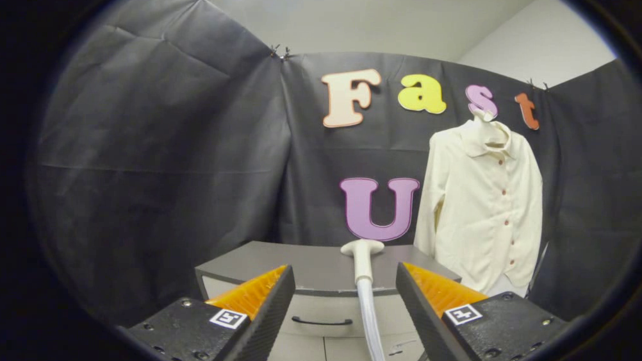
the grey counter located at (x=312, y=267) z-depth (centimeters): 43.6
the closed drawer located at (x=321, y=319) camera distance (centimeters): 30.4
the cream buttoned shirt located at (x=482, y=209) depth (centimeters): 42.4
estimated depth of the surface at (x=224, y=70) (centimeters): 56.5
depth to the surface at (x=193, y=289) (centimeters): 45.7
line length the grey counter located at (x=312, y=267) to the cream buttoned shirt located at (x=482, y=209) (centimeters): 45.7
